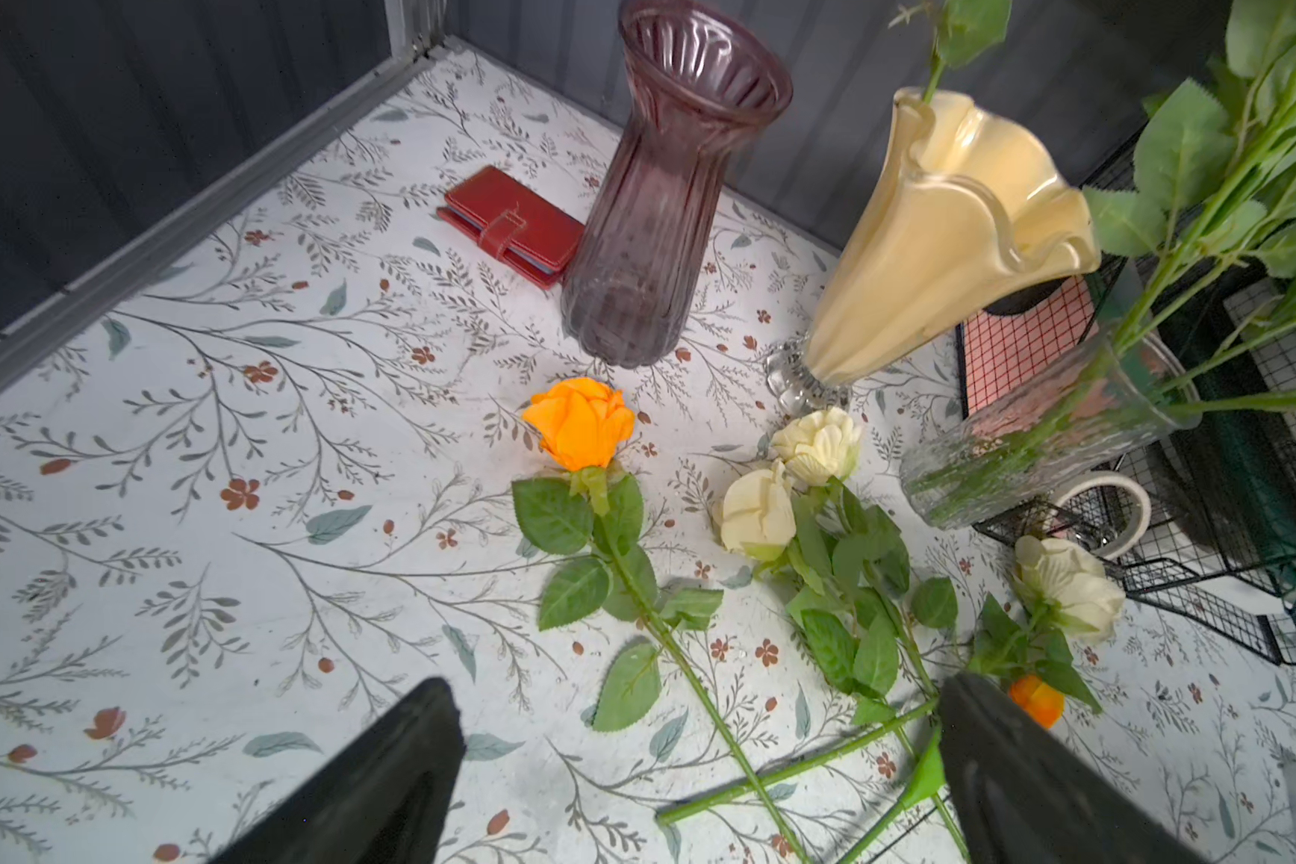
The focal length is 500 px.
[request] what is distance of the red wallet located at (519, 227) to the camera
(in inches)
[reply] 16.1
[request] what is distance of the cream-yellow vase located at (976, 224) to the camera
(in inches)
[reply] 10.7
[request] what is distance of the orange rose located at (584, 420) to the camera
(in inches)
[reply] 12.6
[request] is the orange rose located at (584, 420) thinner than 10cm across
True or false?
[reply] True
